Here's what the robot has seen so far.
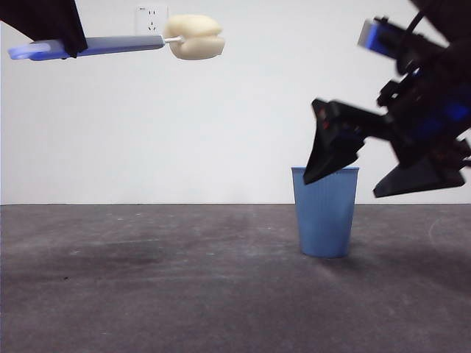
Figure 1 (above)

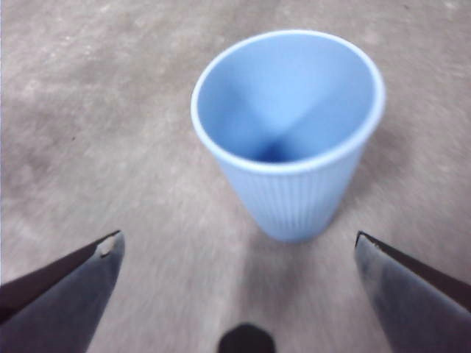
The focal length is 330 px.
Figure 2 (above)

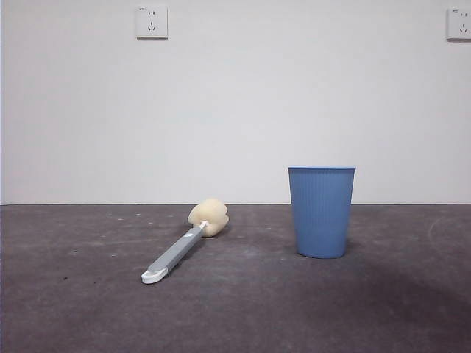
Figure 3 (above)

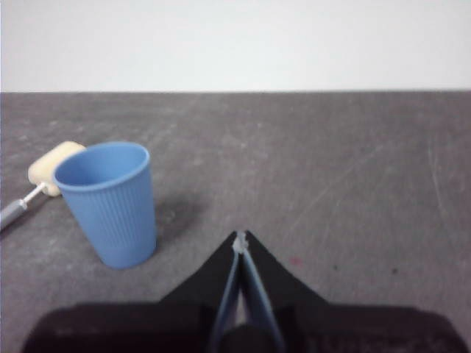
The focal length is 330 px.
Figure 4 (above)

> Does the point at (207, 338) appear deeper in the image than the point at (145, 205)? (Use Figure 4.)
No.
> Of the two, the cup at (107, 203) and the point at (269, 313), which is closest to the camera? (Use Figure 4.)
The point at (269, 313).
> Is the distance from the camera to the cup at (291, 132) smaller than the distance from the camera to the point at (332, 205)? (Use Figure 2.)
No.
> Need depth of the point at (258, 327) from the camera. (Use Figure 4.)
Around 81 millimetres.
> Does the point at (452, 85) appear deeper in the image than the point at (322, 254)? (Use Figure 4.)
Yes.
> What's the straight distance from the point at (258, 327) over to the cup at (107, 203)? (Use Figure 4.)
Around 226 millimetres.
